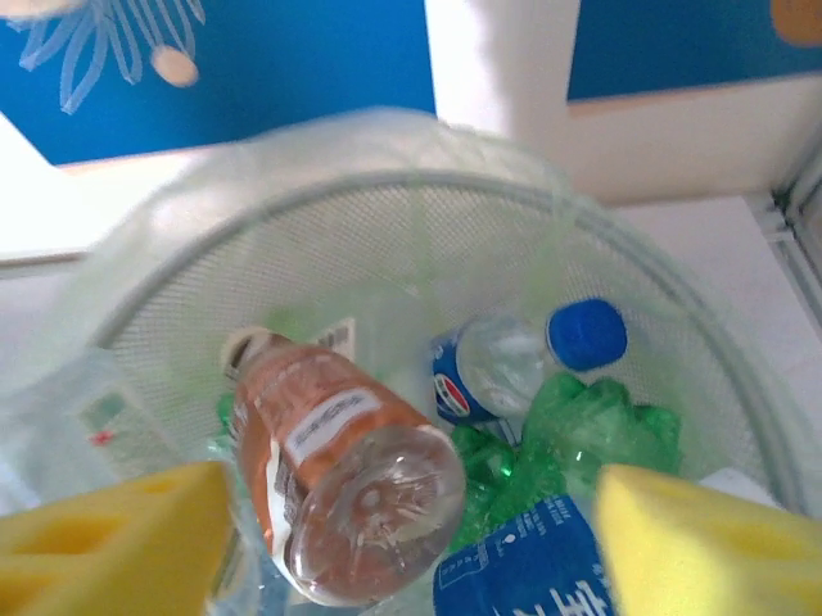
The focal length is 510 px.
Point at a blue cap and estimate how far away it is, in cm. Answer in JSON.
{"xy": [586, 333], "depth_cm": 20.8}
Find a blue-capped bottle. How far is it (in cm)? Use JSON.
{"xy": [495, 359], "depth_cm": 24.5}
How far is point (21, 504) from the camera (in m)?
0.145
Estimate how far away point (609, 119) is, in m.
0.495
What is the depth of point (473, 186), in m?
0.232
